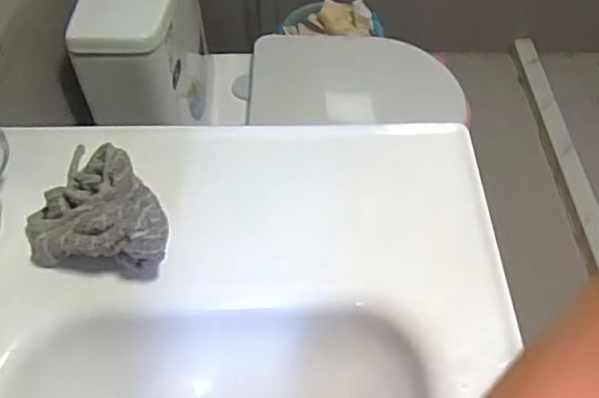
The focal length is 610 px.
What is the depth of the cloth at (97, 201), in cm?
50.2
